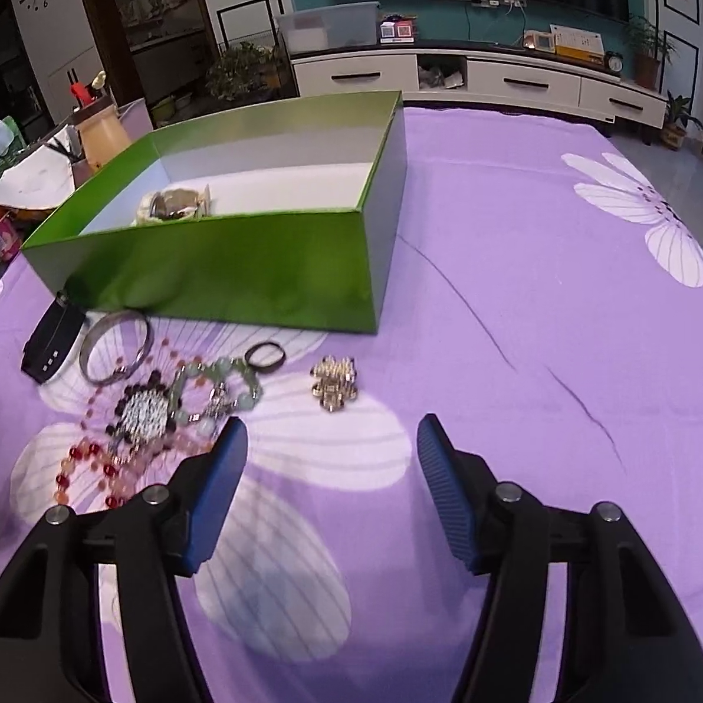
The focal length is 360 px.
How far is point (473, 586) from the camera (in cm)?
10.4
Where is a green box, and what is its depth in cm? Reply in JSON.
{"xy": [245, 265], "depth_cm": 16.7}
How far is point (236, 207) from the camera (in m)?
0.30
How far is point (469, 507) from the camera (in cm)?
7.1
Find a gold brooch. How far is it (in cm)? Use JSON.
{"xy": [334, 383], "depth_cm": 16.3}
